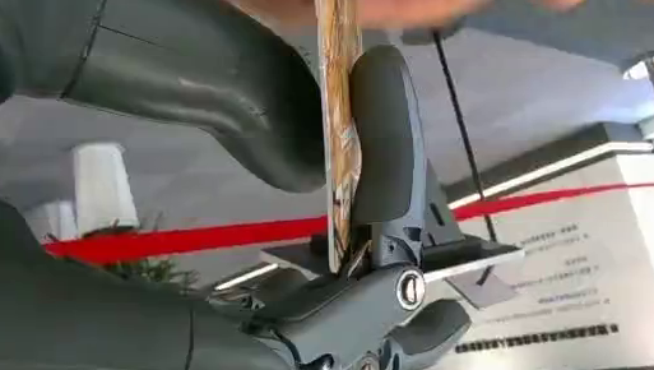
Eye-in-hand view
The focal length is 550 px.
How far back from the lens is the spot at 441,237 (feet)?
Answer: 3.7 feet
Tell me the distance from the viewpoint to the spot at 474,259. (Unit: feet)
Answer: 3.7 feet
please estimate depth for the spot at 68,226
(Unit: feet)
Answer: 10.4 feet
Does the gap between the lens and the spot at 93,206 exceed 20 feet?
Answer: No
